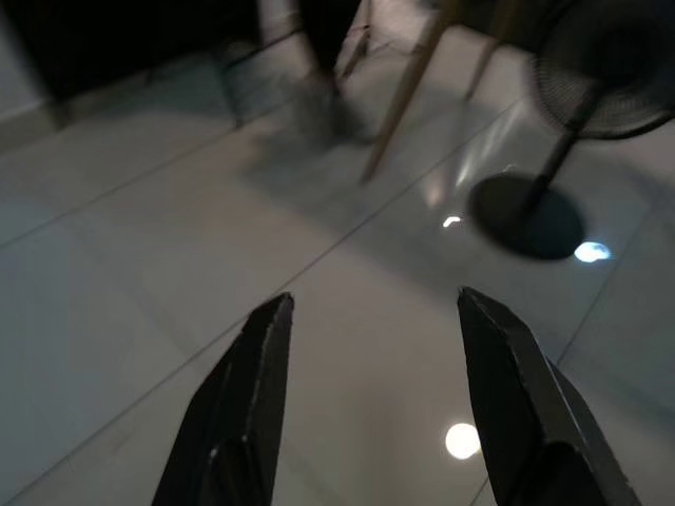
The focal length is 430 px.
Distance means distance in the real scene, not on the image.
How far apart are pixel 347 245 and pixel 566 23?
24.68 inches

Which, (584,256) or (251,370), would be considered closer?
(251,370)

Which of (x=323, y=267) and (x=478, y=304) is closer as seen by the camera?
(x=478, y=304)

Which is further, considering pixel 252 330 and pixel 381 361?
pixel 381 361

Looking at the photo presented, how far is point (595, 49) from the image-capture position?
32.30 inches

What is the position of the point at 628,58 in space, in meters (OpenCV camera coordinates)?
(0.534, -0.360, 0.805)

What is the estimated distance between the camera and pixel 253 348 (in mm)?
83

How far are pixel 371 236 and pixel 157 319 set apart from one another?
1.694 ft

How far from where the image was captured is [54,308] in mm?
881

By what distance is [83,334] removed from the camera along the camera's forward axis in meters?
0.85

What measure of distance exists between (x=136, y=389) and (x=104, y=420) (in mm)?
69

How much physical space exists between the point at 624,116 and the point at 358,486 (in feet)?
2.81

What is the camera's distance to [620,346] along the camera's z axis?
0.92 m

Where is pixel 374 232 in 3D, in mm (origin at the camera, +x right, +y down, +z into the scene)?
(84, -48, 1074)

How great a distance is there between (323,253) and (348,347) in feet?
0.80

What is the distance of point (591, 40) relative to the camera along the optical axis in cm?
81.7

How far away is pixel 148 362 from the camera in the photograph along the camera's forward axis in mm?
834

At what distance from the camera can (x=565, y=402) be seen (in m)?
0.07

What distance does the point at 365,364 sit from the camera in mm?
859

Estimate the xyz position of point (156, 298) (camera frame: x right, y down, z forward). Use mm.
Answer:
(-388, 99, 910)

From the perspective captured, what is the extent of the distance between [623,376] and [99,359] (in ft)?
3.42
